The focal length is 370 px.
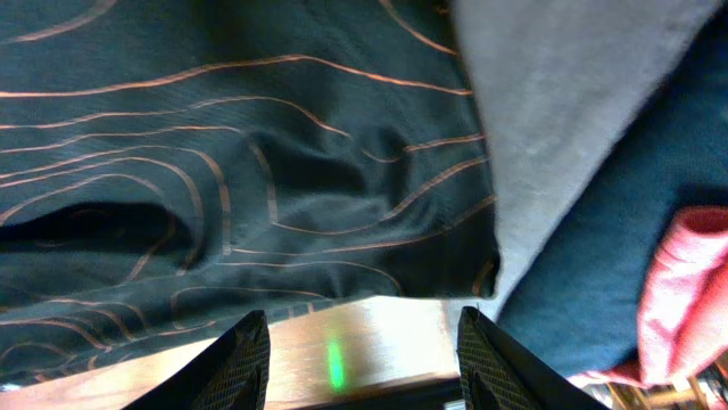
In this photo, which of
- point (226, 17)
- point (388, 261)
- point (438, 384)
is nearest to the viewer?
point (226, 17)

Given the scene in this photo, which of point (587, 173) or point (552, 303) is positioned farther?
point (552, 303)

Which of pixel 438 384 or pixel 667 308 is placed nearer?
pixel 667 308

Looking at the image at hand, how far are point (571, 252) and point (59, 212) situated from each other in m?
0.183

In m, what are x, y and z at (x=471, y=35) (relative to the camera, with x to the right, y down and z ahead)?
(0.028, -0.042, 0.092)

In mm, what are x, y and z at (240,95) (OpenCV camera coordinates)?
(-32, -28, 97)

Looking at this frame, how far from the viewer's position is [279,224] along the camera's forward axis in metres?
0.129

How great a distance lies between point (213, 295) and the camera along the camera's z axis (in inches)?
6.48

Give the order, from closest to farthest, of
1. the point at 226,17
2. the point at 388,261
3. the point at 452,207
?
the point at 226,17
the point at 452,207
the point at 388,261

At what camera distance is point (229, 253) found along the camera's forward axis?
0.458 ft

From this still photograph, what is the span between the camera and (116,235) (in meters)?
0.130

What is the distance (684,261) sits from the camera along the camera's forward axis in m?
0.110

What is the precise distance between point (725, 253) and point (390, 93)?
0.349 feet

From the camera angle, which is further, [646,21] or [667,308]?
[667,308]

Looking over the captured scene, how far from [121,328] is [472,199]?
0.172m

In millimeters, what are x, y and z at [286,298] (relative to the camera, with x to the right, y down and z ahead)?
(-33, 43, 165)

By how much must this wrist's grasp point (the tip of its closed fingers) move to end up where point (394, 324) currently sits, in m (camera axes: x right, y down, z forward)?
(0.022, 0.042, 0.139)

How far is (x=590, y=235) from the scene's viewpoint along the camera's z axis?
0.132m

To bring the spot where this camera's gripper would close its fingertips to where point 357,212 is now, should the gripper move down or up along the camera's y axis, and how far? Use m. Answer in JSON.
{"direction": "up", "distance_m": 0.032}

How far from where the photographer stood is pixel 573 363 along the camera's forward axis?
0.167 m

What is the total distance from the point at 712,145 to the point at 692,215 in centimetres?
2.1

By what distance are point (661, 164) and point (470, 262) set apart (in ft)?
0.223

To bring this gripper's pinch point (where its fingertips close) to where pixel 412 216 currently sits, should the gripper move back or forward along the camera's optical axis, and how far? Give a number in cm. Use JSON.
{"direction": "forward", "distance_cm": 3.7}

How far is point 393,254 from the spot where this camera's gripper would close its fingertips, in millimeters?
57

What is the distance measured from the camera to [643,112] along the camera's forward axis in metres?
0.106

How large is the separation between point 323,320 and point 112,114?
156 millimetres

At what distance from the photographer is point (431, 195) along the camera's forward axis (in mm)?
125
